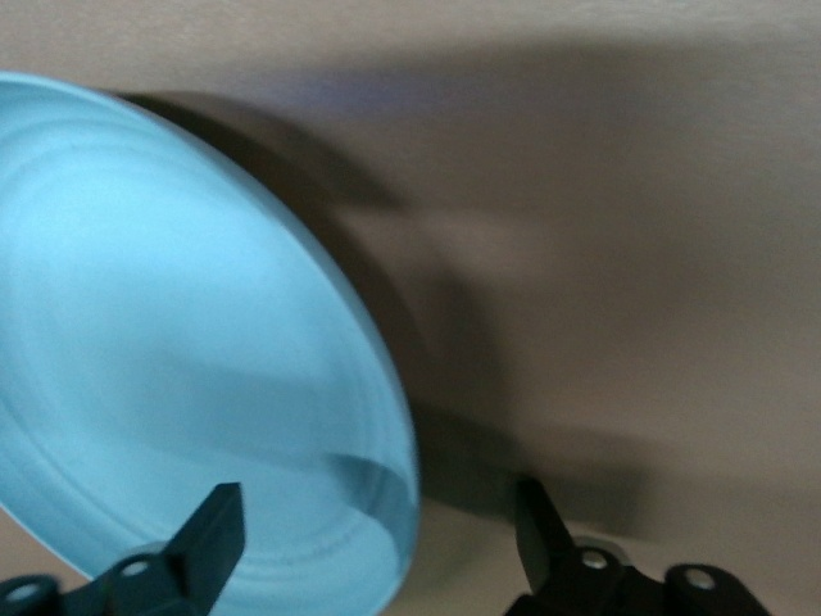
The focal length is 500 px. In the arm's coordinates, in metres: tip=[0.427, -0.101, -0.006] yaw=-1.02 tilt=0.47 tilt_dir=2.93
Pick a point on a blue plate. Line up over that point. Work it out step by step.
Blue plate: at (189, 347)
Going straight down, the gripper lands at: (380, 490)
Offset right in the picture ≈ -0.067 m
Offset up in the picture ≈ 0.042 m
Picture right, in the arm's axes = (cos(yaw), sin(yaw)) = (cos(-1.02), sin(-1.02)) = (0.523, -0.852)
Picture up, in the arm's axes = (-sin(yaw), cos(yaw)) = (0.852, 0.523)
Move = offset right × picture right + offset up × picture up = -0.067 × (0.523, -0.852) + 0.042 × (0.852, 0.523) = (0.001, 0.079) m
Target = tip + move = (0.427, -0.101) + (0.001, 0.079) = (0.428, -0.022) m
Length of the move = √(0.001² + 0.079²) = 0.079 m
Lined up already (within 0.02 m)? 0.079 ≥ 0.02, so no
